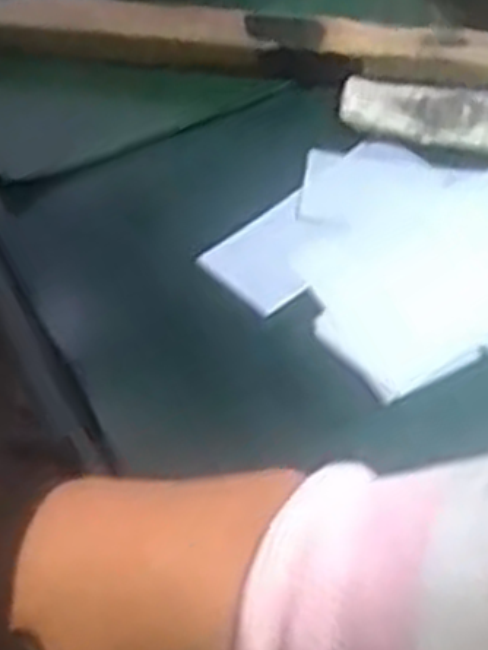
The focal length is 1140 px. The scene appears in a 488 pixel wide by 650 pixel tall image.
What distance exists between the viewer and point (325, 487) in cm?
29.7

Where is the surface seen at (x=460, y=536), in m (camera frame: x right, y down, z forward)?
(0.046, 0.045, 0.248)

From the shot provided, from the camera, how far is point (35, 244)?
52.2cm

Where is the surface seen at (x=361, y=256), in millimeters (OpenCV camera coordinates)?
(53, -31, 512)

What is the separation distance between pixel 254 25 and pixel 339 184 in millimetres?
95

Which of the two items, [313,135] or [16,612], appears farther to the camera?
[313,135]

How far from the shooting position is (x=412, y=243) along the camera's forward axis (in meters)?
0.518

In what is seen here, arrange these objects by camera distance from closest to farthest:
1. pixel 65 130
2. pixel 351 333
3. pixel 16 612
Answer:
pixel 16 612 → pixel 351 333 → pixel 65 130

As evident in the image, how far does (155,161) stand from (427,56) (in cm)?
14.6

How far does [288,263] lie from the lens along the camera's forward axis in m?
0.506

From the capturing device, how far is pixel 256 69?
1.832 feet

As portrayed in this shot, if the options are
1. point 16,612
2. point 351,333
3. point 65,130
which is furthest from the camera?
point 65,130

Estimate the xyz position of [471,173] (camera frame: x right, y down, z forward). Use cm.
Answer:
(11.0, -7.3, 53.9)

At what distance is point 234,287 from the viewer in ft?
1.622

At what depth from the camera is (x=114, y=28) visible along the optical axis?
56.5 centimetres

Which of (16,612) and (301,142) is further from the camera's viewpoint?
(301,142)

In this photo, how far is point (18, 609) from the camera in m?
0.292

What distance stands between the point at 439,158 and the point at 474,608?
1.103 ft

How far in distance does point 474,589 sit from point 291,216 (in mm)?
301

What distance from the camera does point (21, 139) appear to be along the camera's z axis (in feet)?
1.750

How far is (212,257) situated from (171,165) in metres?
0.060

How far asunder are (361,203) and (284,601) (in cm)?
28.3

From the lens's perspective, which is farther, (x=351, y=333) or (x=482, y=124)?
(x=482, y=124)
